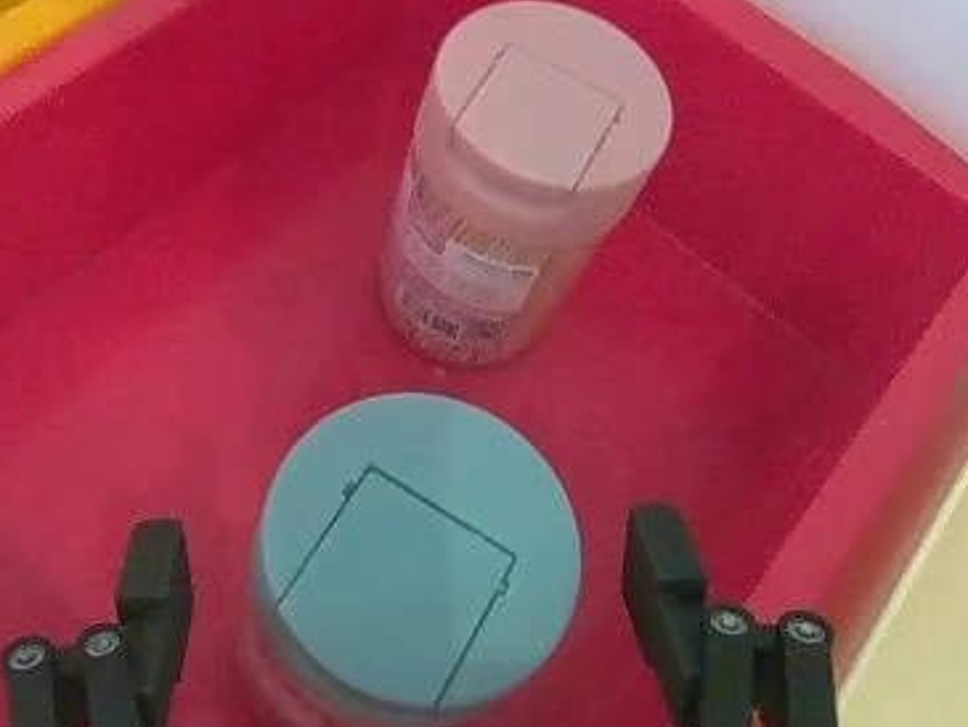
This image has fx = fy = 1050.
the teal-lidded jar width, estimated	5.0 cm
deeper object, the pink-lidded bottle vs the teal-lidded jar	the pink-lidded bottle
